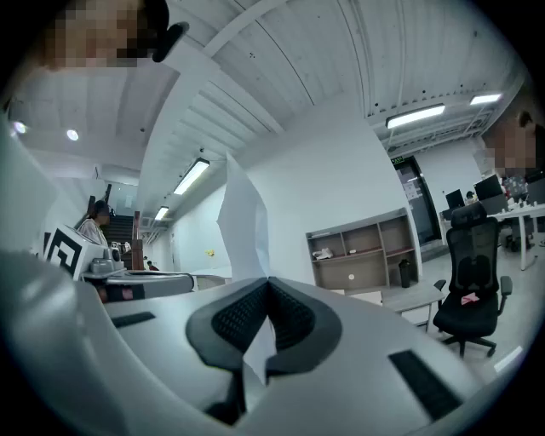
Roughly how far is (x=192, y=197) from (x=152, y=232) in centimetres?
337.8

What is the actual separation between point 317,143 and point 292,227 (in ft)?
3.349

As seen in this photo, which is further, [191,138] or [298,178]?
[191,138]

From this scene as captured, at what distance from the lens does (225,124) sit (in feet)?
5.191

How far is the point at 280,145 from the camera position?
161.7cm

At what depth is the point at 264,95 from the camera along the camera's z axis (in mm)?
1227

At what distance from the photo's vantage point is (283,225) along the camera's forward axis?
1.493m

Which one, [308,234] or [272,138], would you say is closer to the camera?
[308,234]

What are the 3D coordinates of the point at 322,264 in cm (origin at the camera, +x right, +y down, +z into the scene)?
(50.9, 48.6, 119.1)

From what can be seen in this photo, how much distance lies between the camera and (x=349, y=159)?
3.681 ft

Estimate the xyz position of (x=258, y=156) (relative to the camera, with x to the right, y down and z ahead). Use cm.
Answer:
(-19.3, -89.5, 182.5)

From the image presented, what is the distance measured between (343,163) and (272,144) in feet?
3.391

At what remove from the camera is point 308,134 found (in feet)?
4.580

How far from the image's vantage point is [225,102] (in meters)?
1.250

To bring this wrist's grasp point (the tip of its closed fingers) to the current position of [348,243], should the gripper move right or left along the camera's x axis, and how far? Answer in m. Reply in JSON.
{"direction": "right", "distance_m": 0.723}

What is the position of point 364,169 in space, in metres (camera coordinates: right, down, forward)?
(0.889, -0.441, 1.040)

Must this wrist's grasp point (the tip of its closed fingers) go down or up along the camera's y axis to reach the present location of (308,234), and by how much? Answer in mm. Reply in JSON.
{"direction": "down", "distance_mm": 132}

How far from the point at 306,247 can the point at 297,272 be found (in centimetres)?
30.1

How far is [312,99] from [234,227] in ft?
6.679

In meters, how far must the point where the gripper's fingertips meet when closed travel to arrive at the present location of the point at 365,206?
1.263

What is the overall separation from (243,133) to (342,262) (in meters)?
2.187

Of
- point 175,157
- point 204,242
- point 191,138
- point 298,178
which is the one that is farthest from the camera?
point 204,242

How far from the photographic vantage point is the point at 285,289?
0.282ft

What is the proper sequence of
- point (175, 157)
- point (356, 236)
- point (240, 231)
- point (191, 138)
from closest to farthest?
point (240, 231) → point (356, 236) → point (191, 138) → point (175, 157)

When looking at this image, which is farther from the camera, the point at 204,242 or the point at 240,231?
the point at 204,242

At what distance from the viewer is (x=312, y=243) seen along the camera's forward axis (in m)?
1.267

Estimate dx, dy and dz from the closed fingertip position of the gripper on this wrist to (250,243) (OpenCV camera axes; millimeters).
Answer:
(-13, -26, 14)
